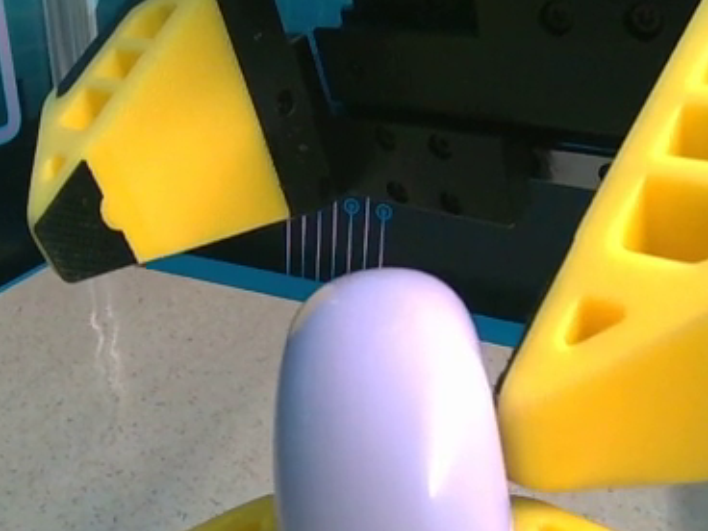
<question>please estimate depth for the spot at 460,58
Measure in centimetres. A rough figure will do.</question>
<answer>16 cm</answer>
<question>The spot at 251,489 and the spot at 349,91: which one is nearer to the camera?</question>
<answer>the spot at 349,91</answer>
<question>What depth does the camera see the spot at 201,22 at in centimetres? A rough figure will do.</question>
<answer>15 cm</answer>
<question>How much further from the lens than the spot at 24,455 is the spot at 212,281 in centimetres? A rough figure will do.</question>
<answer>28 cm</answer>
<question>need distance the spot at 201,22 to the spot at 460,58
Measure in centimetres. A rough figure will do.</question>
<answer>5 cm</answer>
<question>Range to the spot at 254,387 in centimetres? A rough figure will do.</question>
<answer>65 cm</answer>
